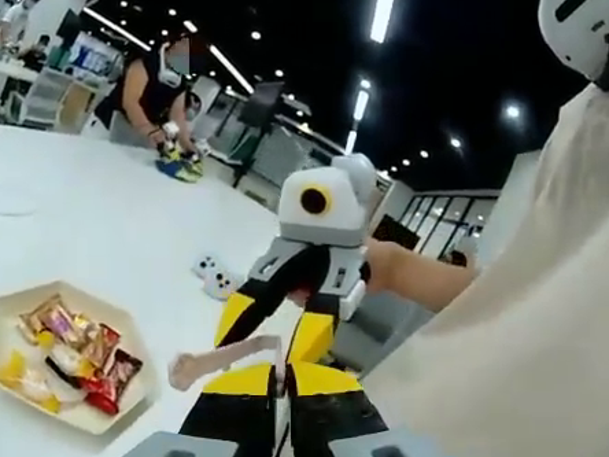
Okay, how far behind the spot at pixel x=336, y=188 does the spot at pixel x=406, y=40 sit in mm? Roughly is fine. Don't use digits. Answer: two thousand three hundred seventy-three millimetres
What's the camera depth reading for the spot at pixel x=376, y=55 in mm? Roughly is fine. Don't use digits. Answer: three thousand two hundred one millimetres
Distance from the spot at pixel x=336, y=188 to the spot at pixel x=406, y=40 in mm? Roughly is fine. Don't use digits. Answer: three thousand three hundred thirty-five millimetres
whats closer to the camera the spot at pixel x=196, y=205 or the spot at pixel x=329, y=379 Answer: the spot at pixel x=329, y=379
Camera-to-spot at pixel x=93, y=102 range in mm? Roughly is fine. Don't use digits. Answer: three thousand eighty-six millimetres
Estimate the true distance between the spot at pixel x=329, y=379 and the spot at pixel x=196, y=205. Answer in mm. Roughly is fine. Don't use digits. Answer: one thousand seventy-three millimetres
i need the depth for the spot at pixel x=364, y=159
Answer in mm. Roughly is fine. Don't use digits. Answer: two hundred sixty millimetres
how far is it the spot at pixel x=376, y=55 to the spot at pixel x=364, y=159
Answer in mm. Roughly is fine. Don't use digits. Answer: three thousand seven hundred fifty-two millimetres
